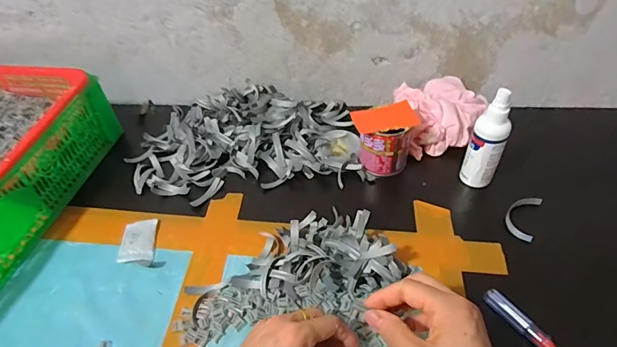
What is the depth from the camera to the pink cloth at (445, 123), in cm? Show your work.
Edge pixels: (393, 94), (487, 105)
Actual size across the line of sight ≈ 13.5 cm
Size in pixels = √((487 − 393)² + (105 − 94)²) = 95 px
Focal length ≈ 400 px
Distance = focal length × actual size ÷ size in pixels = 400 × 13.5 ÷ 95 = 56.8 cm
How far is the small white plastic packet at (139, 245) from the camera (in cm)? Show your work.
Edge pixels: (143, 220), (143, 266)
Actual size across the line of sight ≈ 5.6 cm
Size in pixels = 266 − 220 = 46 px
Distance = focal length × actual size ÷ size in pixels = 400 × 5.6 ÷ 46 = 48.7 cm
